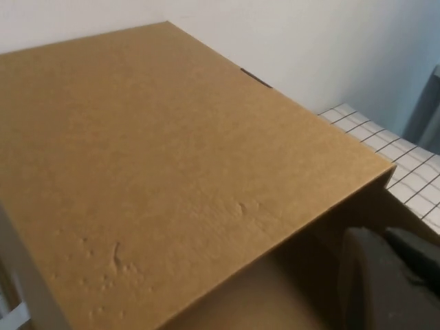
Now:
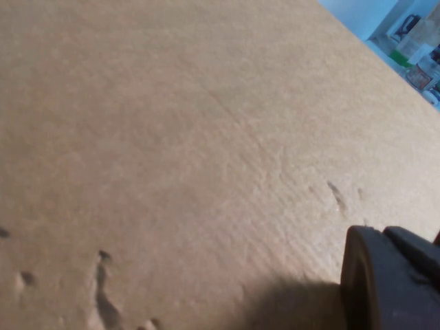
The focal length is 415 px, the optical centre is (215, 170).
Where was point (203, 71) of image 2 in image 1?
[177, 162]
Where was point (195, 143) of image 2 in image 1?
[166, 196]
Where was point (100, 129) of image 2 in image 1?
[123, 198]
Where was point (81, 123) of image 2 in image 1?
[116, 197]
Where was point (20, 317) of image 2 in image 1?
[92, 259]
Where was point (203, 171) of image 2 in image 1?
[167, 207]
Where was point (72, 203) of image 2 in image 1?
[110, 225]
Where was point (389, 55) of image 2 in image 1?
out of view
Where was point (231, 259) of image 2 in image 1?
[172, 239]
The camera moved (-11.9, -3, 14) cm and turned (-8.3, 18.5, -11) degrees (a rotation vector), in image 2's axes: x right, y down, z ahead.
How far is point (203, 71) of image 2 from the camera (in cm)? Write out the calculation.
Match in image 1: (177, 162)
Lens distortion: small
Corrected for the turn = (177, 162) rotated by (8.3, -18.5, 11) degrees = (40, 76)
Disparity in x = 40 − 203 = -163 px
Pixels from centre = 40 − 215 = -175 px
Depth = (focal length × move right − pixels from centre × move ahead) / disparity = (415 × (-11.9) − (-175) × 14) / (-163) = (-4938.5 − (-2450)) / (-163) = -2488.5 / (-163) = 15.3 cm
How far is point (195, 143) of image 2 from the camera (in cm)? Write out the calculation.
Match in image 1: (166, 196)
Lens distortion: small
Corrected for the turn = (166, 196) rotated by (8.3, -18.5, 11) degrees = (21, 110)
Disparity in x = 21 − 195 = -174 px
Pixels from centre = 21 − 215 = -194 px
Depth = (focal length × move right − pixels from centre × move ahead) / disparity = (415 × (-11.9) − (-194) × 14) / (-174) = (-4938.5 − (-2716)) / (-174) = -2222.5 / (-174) = 12.8 cm
